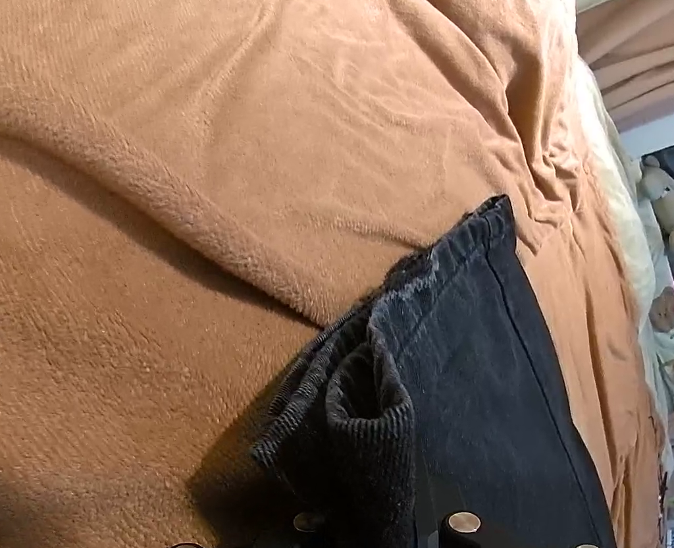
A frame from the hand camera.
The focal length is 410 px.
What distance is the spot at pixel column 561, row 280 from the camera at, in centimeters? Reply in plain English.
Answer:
Along the camera's viewing axis, the spot at pixel column 561, row 280 is 39.0 cm out.
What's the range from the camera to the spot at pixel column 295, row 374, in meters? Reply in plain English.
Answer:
Seen from the camera, the spot at pixel column 295, row 374 lies at a depth of 0.105 m.
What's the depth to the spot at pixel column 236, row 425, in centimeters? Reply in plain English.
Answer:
Seen from the camera, the spot at pixel column 236, row 425 lies at a depth of 8.7 cm.
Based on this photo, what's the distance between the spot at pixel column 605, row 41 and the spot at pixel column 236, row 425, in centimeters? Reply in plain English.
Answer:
distance from the spot at pixel column 605, row 41 to the spot at pixel column 236, row 425 is roughly 161.8 cm
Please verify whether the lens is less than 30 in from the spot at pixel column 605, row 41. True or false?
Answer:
false
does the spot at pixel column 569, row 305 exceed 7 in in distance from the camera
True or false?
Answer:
true
